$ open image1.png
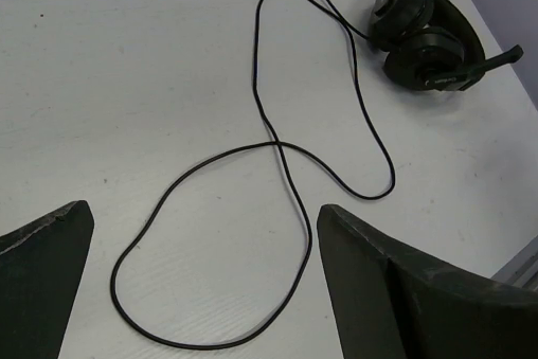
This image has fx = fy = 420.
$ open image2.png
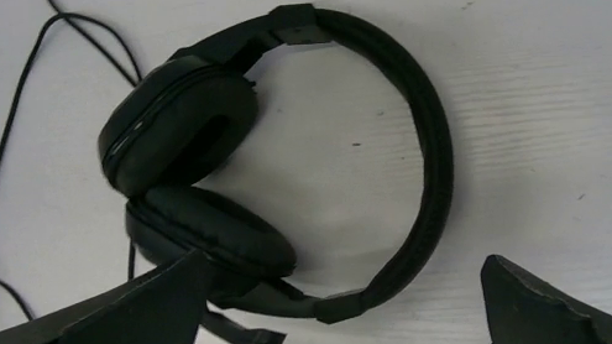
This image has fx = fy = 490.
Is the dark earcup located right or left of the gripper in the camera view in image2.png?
left
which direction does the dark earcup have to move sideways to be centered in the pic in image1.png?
left
